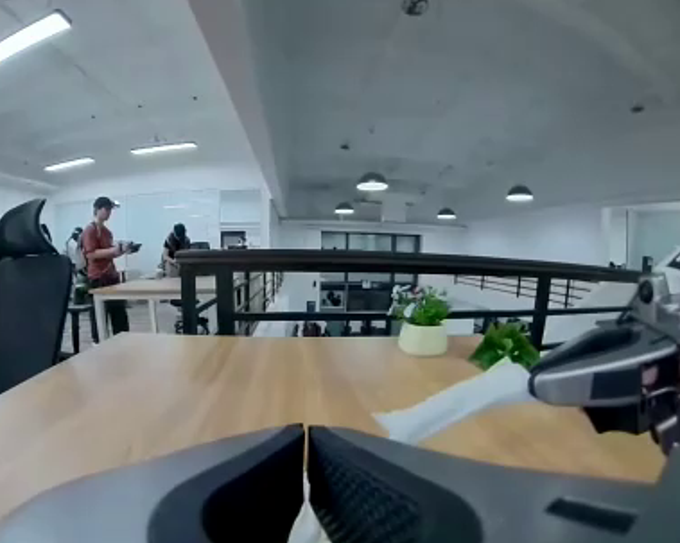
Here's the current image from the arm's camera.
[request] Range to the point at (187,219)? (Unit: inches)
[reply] ~190.3 in
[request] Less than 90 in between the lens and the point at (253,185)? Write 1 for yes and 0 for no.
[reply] 0
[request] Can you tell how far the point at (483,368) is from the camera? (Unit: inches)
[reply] ~23.2 in
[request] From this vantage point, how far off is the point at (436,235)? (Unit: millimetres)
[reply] ~8129 mm
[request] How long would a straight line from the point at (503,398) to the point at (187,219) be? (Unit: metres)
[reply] ~5.724 m
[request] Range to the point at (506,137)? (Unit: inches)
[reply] ~184.6 in
